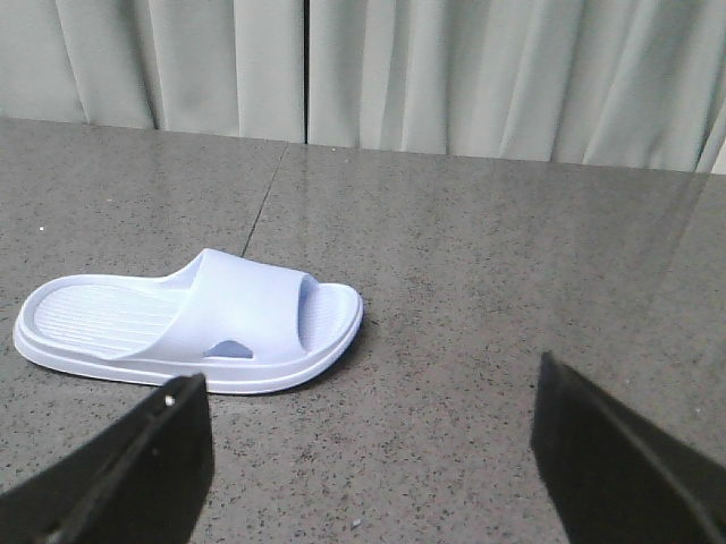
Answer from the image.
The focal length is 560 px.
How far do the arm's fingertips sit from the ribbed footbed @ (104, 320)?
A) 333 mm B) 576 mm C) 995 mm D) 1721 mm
A
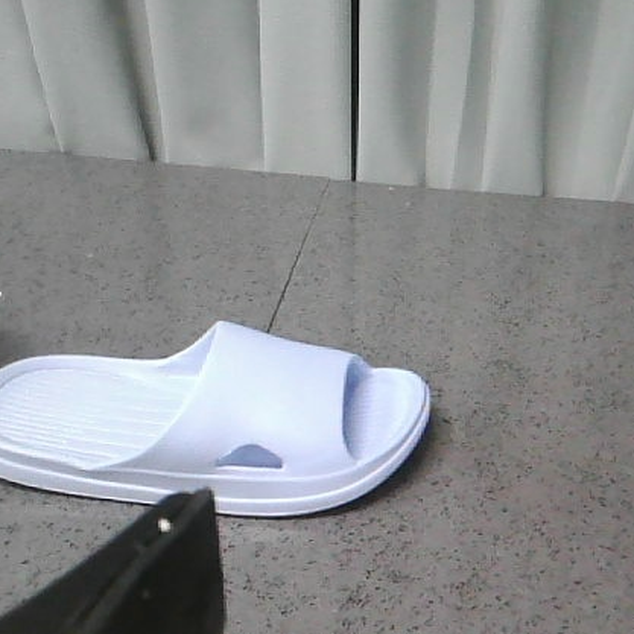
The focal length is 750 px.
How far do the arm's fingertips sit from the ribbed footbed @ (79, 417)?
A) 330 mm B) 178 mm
A
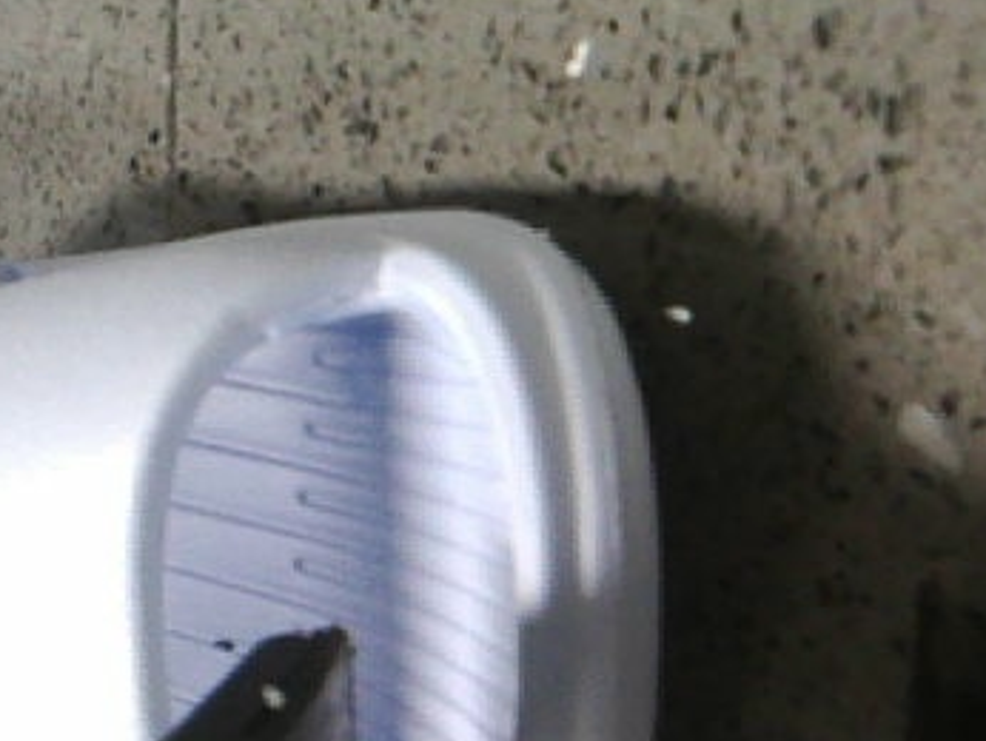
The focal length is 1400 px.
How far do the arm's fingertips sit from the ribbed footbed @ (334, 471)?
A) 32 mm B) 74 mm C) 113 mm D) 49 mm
D
